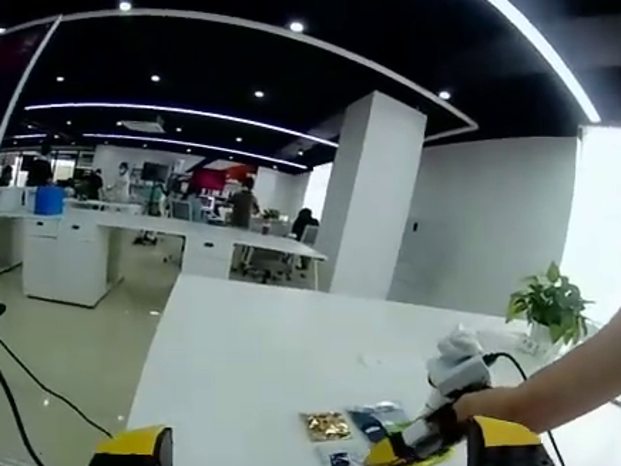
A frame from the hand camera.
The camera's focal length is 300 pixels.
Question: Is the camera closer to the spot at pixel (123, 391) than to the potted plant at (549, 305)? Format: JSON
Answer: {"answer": false}

